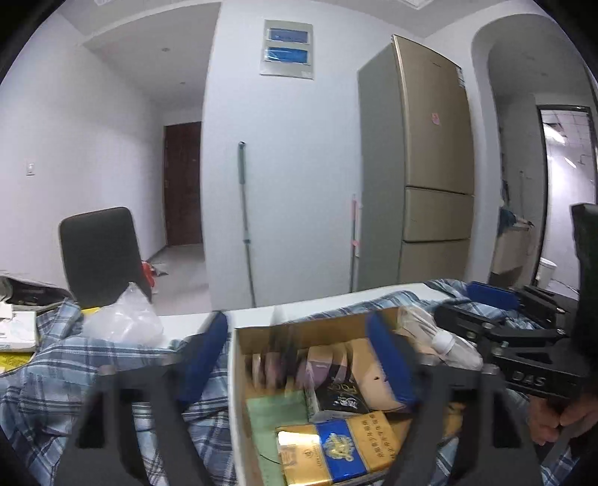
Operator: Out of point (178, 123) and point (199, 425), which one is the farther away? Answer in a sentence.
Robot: Checking point (178, 123) against point (199, 425), the farther from the camera turns out to be point (178, 123).
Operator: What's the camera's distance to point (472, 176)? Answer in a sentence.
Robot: The camera sees point (472, 176) at a depth of 943 mm.
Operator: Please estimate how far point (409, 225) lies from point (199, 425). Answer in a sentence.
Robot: The distance from point (409, 225) to point (199, 425) is 1016 mm.
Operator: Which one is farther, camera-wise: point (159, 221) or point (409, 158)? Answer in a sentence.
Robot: Measured from the camera, the farther of point (159, 221) and point (409, 158) is point (159, 221).
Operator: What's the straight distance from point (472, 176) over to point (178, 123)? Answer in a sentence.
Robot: The direct distance between point (472, 176) and point (178, 123) works out to 4089 mm.
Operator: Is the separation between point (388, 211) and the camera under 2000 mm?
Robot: yes
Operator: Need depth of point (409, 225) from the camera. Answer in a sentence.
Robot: The distance between the lens and point (409, 225) is 935 mm.
